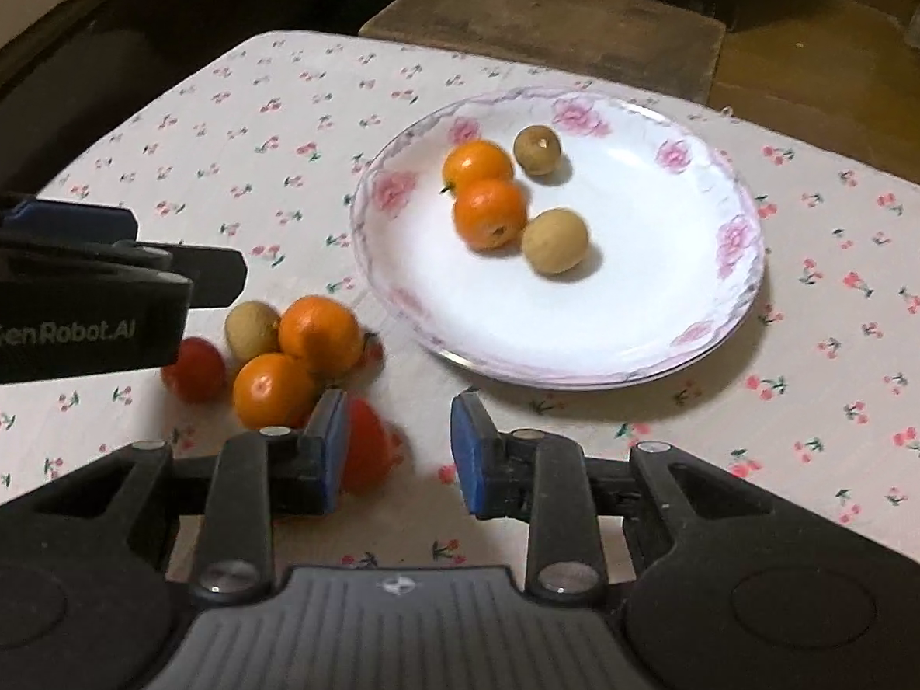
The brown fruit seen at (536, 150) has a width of 1 inch.
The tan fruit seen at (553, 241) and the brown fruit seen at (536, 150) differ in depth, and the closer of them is the tan fruit.
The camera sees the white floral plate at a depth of 9 inches.
